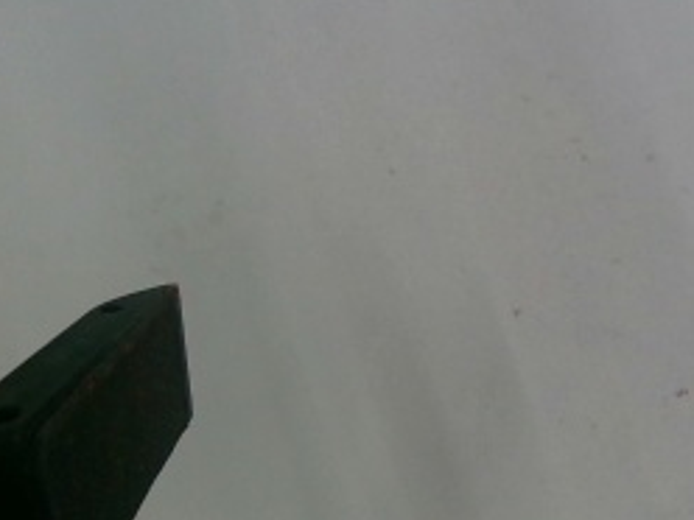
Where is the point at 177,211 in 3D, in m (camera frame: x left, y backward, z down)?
(0.053, -0.198, -0.015)

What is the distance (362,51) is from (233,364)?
0.352 feet

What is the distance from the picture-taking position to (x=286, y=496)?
18.9cm

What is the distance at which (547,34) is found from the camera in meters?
0.191

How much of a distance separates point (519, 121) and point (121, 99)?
0.127 meters

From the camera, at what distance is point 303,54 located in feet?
0.648

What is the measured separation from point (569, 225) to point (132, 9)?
0.156 m

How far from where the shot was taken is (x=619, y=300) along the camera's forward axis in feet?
0.601

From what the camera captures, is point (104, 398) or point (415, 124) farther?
point (415, 124)

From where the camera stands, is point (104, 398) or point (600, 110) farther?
point (600, 110)

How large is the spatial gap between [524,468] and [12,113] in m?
0.198

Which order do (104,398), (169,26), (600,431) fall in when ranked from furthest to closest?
(169,26) > (600,431) > (104,398)

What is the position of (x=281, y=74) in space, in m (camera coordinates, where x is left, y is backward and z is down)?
(0.021, -0.198, -0.059)

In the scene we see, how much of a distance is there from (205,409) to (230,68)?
109 millimetres

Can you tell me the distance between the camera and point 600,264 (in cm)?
18.5

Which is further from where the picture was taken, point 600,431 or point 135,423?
point 600,431

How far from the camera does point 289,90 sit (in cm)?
19.7

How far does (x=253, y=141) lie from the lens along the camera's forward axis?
7.76 inches

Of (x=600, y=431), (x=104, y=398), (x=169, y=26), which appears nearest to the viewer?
(x=104, y=398)

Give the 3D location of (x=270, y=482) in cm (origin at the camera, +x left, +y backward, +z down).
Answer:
(2.4, -19.0, 6.9)

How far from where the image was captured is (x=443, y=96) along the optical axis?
19.3 cm

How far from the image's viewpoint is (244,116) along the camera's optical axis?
19.8 centimetres

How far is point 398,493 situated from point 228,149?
12.1 cm
